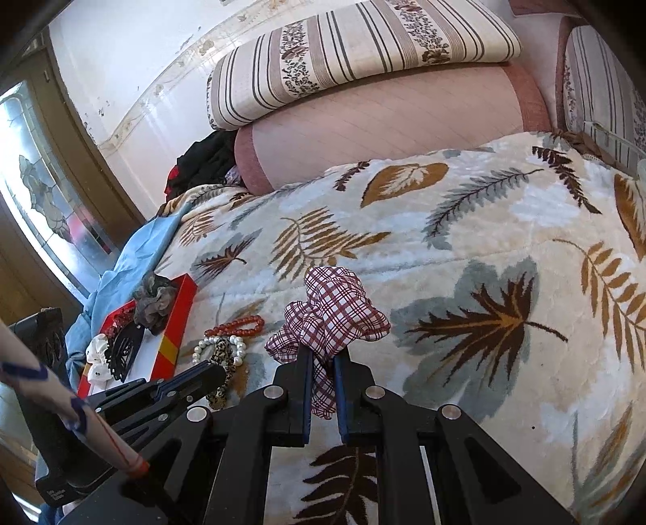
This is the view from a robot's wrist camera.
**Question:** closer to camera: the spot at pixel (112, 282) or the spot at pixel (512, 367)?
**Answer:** The spot at pixel (512, 367).

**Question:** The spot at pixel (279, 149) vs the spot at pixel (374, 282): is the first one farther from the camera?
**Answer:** Yes.

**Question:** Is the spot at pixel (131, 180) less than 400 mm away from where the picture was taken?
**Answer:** No.

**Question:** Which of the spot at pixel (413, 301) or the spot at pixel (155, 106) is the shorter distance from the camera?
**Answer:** The spot at pixel (413, 301).

